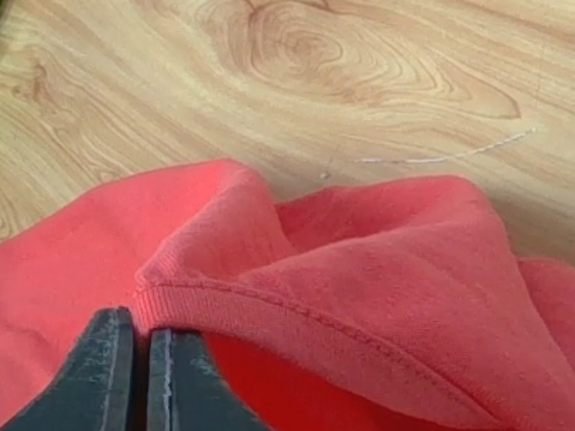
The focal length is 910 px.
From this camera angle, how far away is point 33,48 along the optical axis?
54.3 cm

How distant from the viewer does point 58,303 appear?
0.430 m

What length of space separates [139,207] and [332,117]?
0.322 ft

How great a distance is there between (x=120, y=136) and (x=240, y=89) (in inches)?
3.02

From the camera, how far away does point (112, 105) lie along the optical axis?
0.480 m

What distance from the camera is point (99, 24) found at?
509 mm

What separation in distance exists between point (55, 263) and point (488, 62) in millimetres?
220

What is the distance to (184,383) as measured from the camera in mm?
105

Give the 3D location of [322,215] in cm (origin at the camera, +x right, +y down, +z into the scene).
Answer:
(1.2, 0.0, 34.9)

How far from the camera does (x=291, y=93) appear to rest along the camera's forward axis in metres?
0.409

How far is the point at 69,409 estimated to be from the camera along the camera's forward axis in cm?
9.6

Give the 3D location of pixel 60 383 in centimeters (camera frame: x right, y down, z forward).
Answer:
(-2.7, 2.0, 10.5)

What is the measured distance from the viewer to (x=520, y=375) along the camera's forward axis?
21.9 cm

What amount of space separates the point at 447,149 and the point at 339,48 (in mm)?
77

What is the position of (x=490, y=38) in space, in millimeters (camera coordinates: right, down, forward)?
(75, -67, 361)

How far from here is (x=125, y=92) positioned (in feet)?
1.565

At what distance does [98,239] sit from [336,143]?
125 mm
